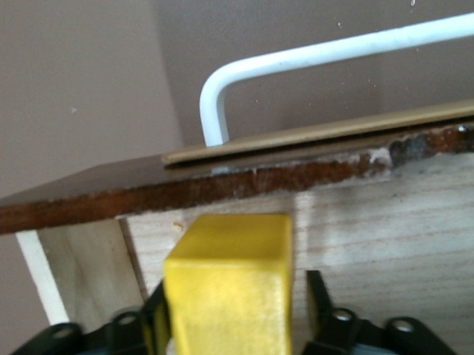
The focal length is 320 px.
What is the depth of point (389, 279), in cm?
16.7
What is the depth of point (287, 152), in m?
0.101
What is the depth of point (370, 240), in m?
0.161
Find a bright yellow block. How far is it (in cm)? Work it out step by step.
Pixel: (228, 269)
Opposite edges: (165, 289), (290, 289)
Span in pixels = 290 − 165 = 125 px
Actual span ≈ 4.9 cm
Depth = focal length × actual span / span in pixels = 320 × 4.9 / 125 = 12.5 cm
